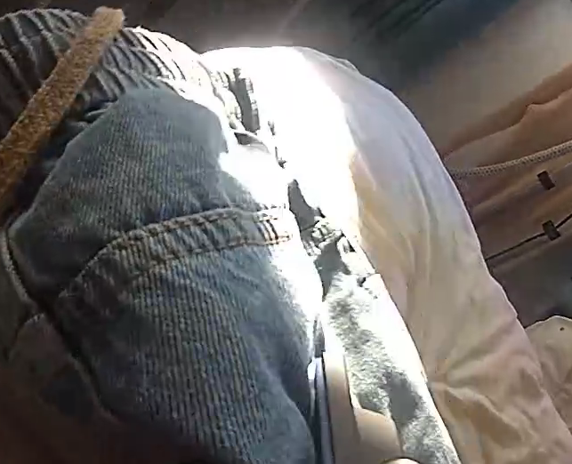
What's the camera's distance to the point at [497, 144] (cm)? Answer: 132.2 centimetres
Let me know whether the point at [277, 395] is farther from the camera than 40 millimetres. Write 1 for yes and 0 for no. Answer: 1
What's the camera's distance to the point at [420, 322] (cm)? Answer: 40.4 centimetres
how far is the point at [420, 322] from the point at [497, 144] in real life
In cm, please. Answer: 106.1 centimetres
